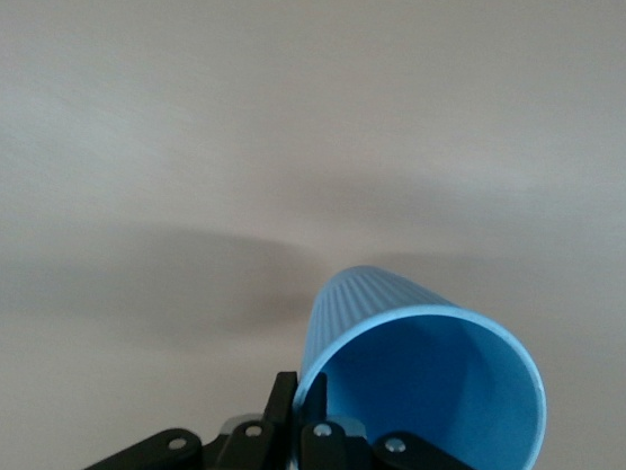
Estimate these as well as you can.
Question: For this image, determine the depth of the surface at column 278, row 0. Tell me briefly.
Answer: The camera is separated from the surface at column 278, row 0 by 26.3 centimeters.

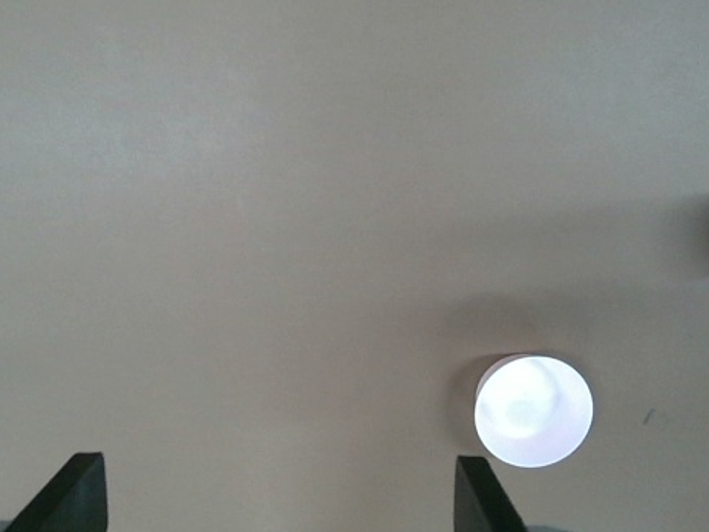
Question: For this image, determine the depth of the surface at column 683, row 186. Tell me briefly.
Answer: The camera is separated from the surface at column 683, row 186 by 61.5 centimeters.

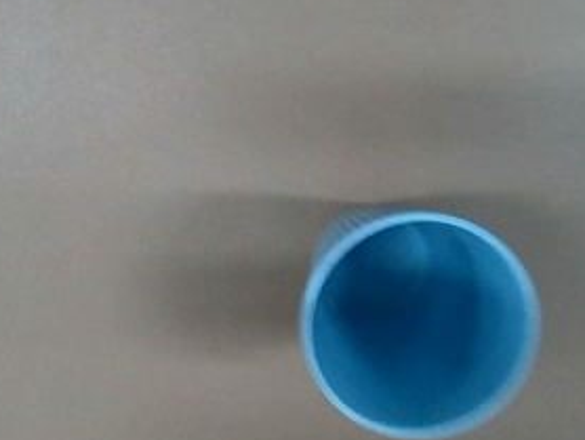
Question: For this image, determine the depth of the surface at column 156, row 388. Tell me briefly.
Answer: The camera is separated from the surface at column 156, row 388 by 39.0 centimeters.

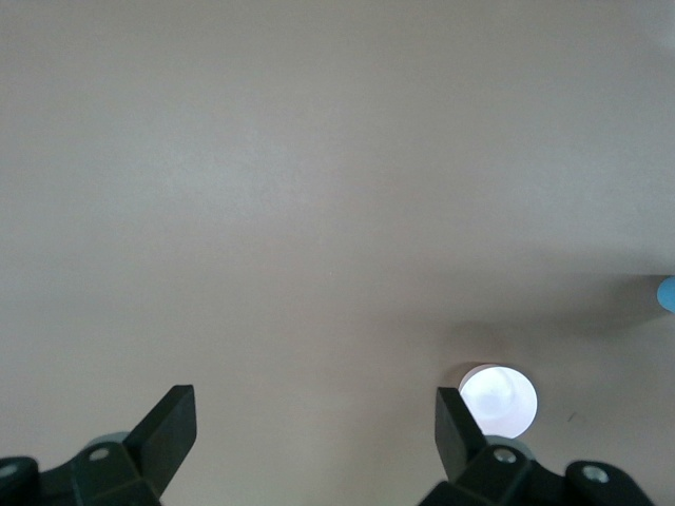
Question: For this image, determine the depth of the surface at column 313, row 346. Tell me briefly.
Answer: The camera is separated from the surface at column 313, row 346 by 66.0 centimeters.

